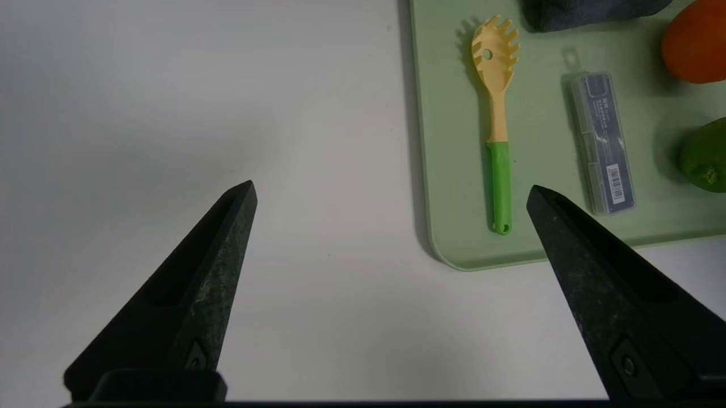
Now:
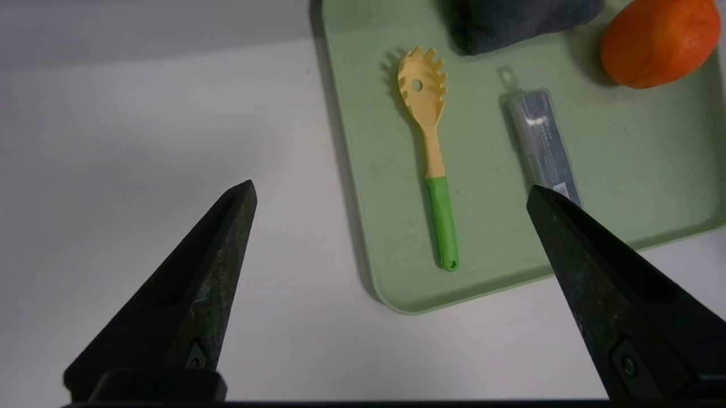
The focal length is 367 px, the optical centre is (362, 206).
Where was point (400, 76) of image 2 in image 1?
[475, 42]
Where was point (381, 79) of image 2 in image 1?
[455, 44]
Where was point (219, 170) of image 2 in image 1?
[298, 109]
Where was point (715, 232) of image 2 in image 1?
out of view
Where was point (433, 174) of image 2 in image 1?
[496, 139]
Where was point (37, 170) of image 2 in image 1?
[135, 86]
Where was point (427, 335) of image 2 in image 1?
[475, 295]
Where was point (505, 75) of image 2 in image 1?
[569, 56]
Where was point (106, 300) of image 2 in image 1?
[181, 216]
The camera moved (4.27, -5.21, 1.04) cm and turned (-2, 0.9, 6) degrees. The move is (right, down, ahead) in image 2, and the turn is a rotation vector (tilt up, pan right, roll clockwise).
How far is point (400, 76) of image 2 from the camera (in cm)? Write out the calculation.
In image 1: (475, 42)
Lens distortion: small
With the camera's turn undone = (475, 42) rotated by (2, -0.9, -6) degrees = (452, 16)
Disparity in y = 16 - 76 = -60 px
Pixels from centre = 16 - 206 = -190 px
Depth = (focal length · move down - pixels from centre · move ahead) / disparity = (367 · (-5.21) - (-190) · 1.04) / (-60) = (-1912.07 - (-197.6)) / (-60) = -1714.47 / (-60) = 28.6 cm
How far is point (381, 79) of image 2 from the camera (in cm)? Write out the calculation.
In image 1: (455, 44)
Lens distortion: small
With the camera's turn undone = (455, 44) rotated by (2, -0.9, -6) degrees = (432, 20)
Disparity in y = 20 - 79 = -59 px
Pixels from centre = 20 - 206 = -186 px
Depth = (focal length · move down - pixels from centre · move ahead) / disparity = (367 · (-5.21) - (-186) · 1.04) / (-59) = (-1912.07 - (-193.44)) / (-59) = -1718.63 / (-59) = 29.1 cm
